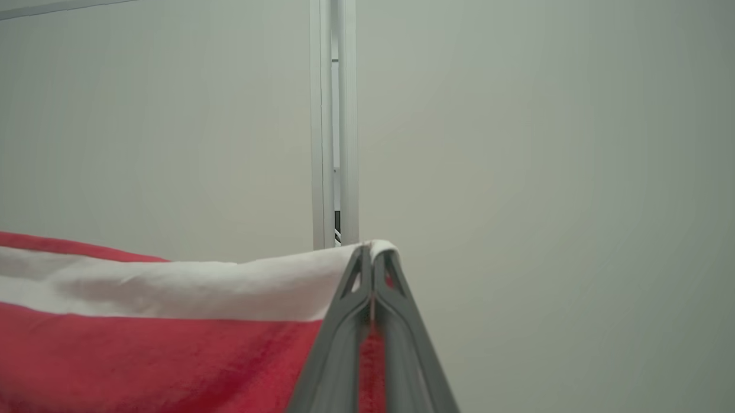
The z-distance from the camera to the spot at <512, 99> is 0.476 m.
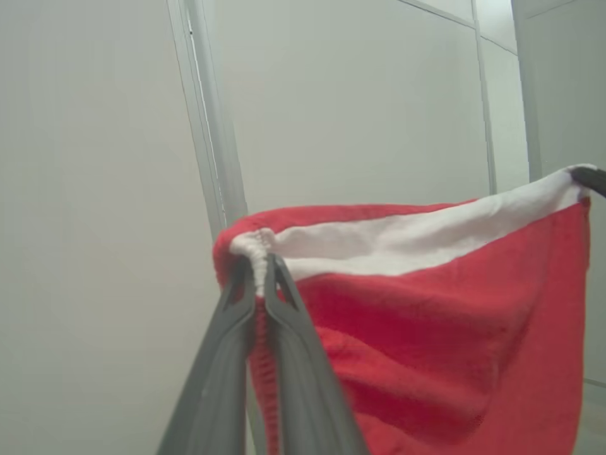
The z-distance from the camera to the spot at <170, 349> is 0.426 m.
